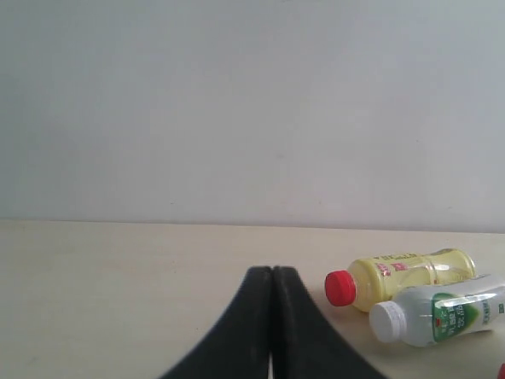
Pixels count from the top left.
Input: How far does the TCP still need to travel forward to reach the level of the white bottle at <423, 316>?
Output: Roughly 26.0 cm ahead of the tips.
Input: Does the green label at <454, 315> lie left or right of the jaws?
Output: Right, judging by the image.
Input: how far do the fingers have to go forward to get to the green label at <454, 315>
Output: The green label at <454, 315> is 26.9 cm ahead.
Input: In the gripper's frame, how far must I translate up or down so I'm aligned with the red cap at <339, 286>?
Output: The gripper should go 21.0 cm down.
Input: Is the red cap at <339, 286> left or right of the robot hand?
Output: Right, judging by the image.
